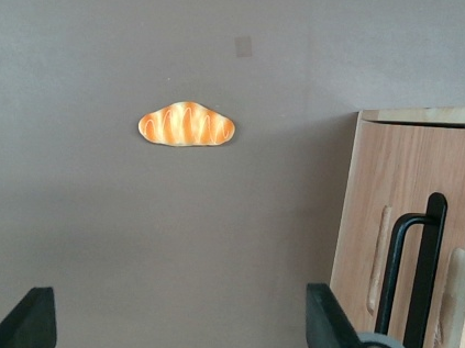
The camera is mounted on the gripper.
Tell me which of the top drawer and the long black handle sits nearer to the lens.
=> The long black handle is closer.
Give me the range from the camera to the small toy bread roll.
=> Somewhere near 0.592 m.
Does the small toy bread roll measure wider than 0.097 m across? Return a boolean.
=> False
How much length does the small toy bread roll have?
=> I'd guess 0.133 m.
